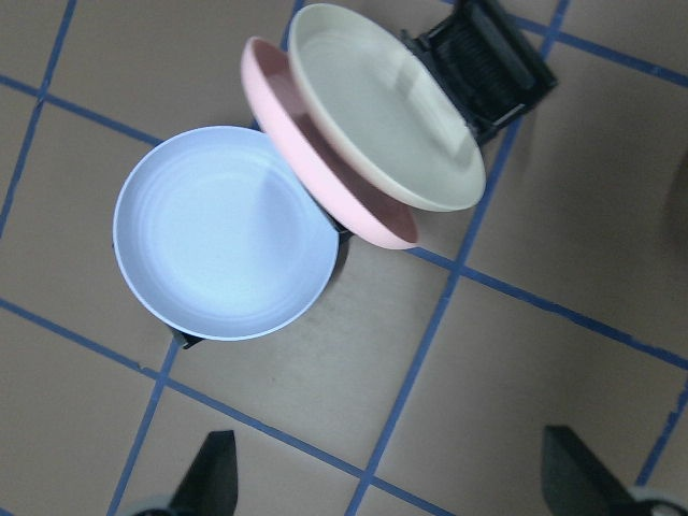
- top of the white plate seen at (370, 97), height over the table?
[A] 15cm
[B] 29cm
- A
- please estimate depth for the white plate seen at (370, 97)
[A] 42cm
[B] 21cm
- A
